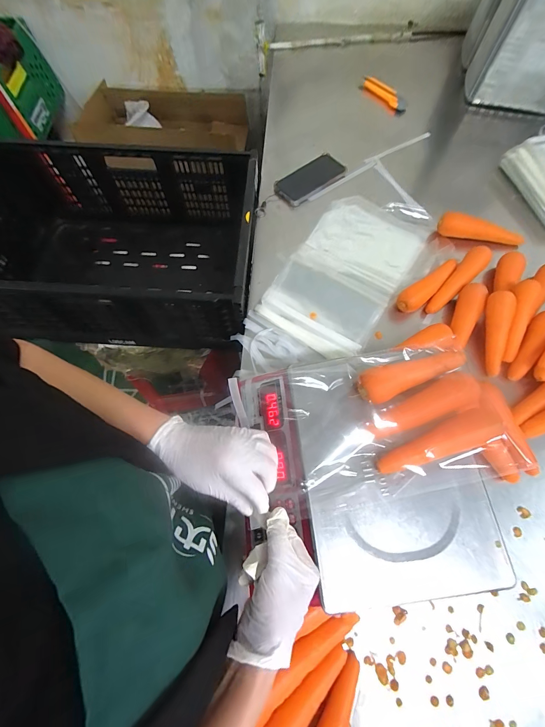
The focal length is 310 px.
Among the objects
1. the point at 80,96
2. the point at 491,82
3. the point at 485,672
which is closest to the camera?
the point at 485,672

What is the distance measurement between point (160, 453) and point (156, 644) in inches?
6.26

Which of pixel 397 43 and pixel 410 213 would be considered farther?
pixel 397 43

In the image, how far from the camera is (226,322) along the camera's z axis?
638 mm

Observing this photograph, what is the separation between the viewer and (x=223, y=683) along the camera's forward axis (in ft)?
0.893

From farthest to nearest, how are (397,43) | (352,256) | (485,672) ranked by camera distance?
(397,43) → (352,256) → (485,672)

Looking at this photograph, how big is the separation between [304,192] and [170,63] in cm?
82.5

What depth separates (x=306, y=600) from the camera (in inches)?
11.67

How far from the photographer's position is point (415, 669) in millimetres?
397

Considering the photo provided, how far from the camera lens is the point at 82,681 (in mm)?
145

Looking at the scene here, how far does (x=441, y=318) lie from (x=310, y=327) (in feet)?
0.839

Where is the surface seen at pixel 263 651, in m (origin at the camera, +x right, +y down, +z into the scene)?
(-0.008, 0.250, 0.266)

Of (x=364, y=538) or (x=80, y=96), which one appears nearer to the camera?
(x=364, y=538)

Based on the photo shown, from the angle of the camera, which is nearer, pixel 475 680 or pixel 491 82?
pixel 475 680

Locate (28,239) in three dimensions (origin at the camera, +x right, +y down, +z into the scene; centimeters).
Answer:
(-67.2, -34.0, 84.3)

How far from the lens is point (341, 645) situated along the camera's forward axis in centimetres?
39.7

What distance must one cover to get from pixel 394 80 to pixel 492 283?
2.723ft

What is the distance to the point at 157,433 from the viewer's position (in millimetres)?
326

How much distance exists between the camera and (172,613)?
20.2 centimetres

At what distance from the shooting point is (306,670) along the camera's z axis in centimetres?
37.5

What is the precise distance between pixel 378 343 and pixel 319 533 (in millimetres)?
338

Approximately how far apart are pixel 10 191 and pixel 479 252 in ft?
3.601

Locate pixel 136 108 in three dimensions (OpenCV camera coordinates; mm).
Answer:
(-505, -944, 1135)
